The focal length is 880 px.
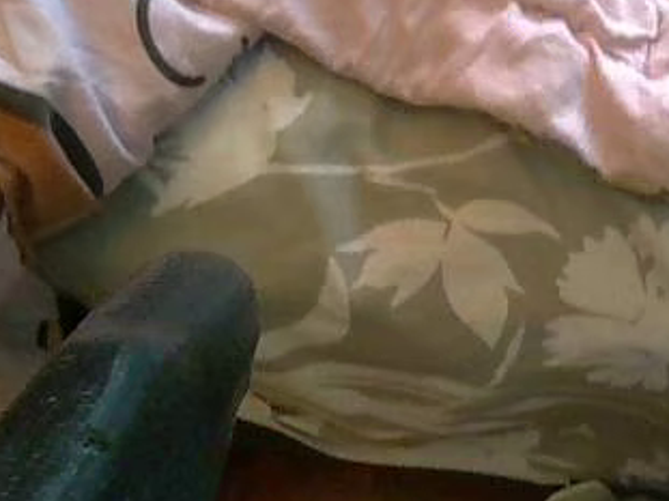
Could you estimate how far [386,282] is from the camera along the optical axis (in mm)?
344

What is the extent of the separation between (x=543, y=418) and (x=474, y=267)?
0.367ft

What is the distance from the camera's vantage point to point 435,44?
0.318 m

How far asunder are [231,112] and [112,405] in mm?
282

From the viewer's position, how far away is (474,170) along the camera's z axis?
32.4cm

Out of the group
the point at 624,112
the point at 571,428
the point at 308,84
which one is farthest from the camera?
the point at 571,428

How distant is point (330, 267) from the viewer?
34.8 centimetres

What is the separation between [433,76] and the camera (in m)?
0.318

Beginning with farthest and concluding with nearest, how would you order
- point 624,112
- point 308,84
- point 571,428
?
point 571,428 > point 308,84 > point 624,112

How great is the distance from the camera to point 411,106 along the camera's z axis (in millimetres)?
330

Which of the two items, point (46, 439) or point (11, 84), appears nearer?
point (46, 439)

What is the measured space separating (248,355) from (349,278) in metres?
0.246

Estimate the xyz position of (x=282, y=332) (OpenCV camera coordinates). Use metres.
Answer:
(-0.021, 0.035, 0.376)

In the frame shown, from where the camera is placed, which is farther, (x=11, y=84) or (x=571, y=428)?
(x=571, y=428)

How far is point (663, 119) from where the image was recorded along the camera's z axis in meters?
0.287

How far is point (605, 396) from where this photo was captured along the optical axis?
0.364 metres

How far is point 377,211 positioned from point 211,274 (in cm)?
24.3

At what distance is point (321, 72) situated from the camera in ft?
1.112

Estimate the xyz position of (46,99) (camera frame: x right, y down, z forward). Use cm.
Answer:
(-9.4, -5.0, 30.6)

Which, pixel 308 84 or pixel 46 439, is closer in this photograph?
pixel 46 439

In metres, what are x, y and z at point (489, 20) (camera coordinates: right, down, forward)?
(0.056, -0.084, 0.312)

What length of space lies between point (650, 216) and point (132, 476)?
27.4cm

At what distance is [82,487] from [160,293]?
0.028 m
